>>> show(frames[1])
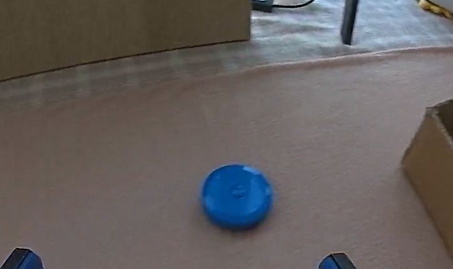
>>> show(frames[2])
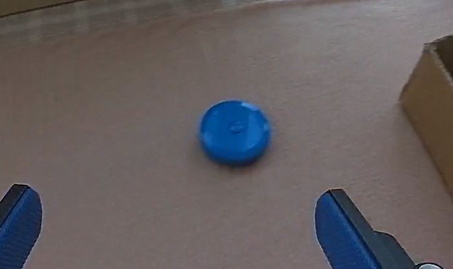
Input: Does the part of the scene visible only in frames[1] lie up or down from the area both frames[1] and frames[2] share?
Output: Up.
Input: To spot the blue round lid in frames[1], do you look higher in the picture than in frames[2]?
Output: No.
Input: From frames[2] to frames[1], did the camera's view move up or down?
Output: Up.
